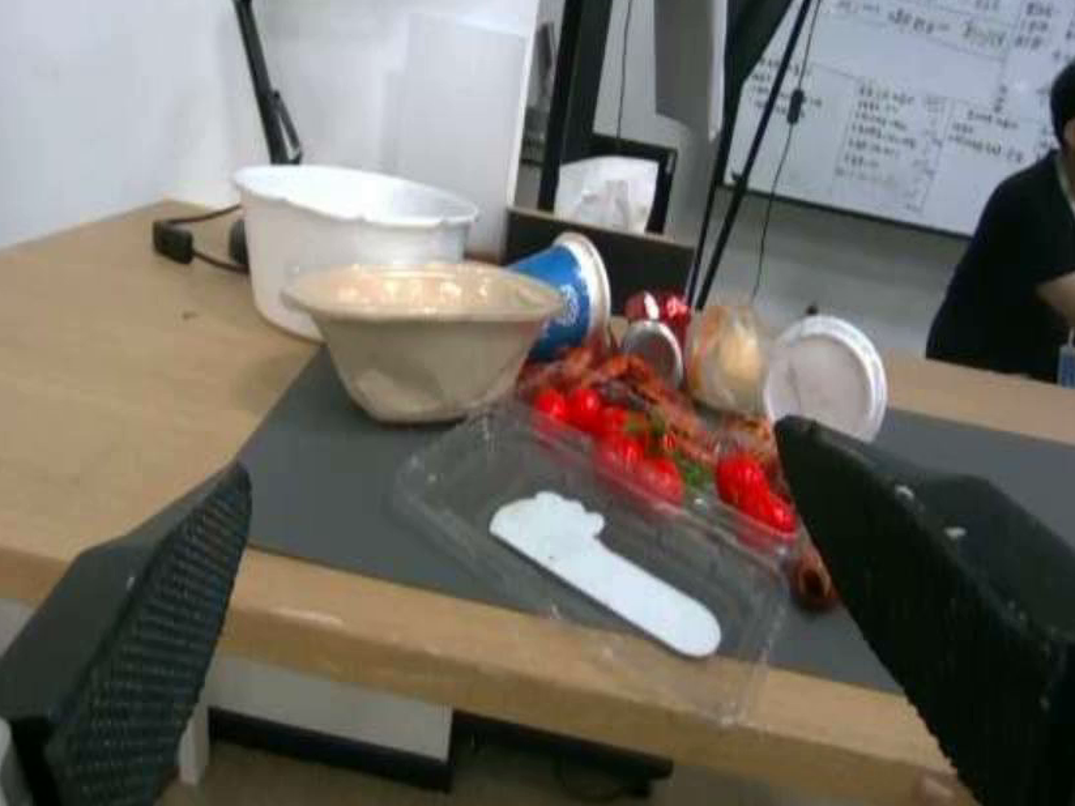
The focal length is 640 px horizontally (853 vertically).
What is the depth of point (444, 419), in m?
0.43
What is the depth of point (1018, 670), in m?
0.07
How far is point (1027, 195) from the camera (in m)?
1.71
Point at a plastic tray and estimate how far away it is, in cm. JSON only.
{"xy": [497, 460], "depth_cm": 38.9}
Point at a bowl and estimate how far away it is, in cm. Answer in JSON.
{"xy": [310, 214], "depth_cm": 48.3}
